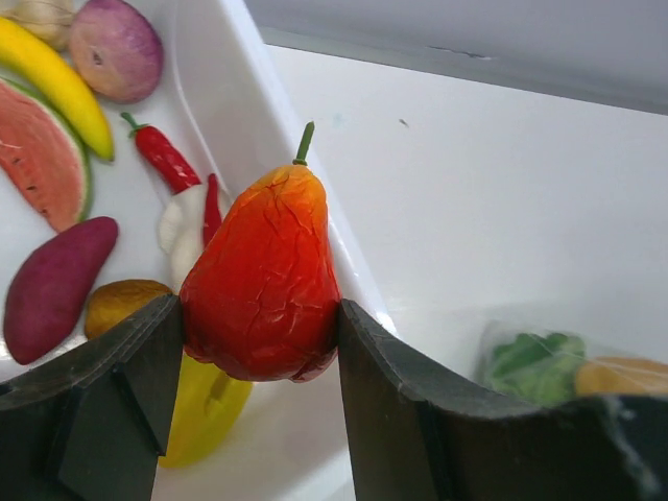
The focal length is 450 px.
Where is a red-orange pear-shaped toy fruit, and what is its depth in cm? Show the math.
Location: (264, 277)
Edges: (196, 262), (331, 250)
Apparent size = √((331 − 196)² + (262 − 250)²) = 136 px
Actual size ≈ 4.4 cm
Depth = focal length × actual size ÷ apparent size = 450 × 4.4 ÷ 136 = 14.6 cm
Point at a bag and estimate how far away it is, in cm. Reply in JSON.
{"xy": [576, 364], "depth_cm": 38.1}
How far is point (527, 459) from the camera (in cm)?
4.1
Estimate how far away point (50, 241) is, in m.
0.308
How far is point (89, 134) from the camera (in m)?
0.347
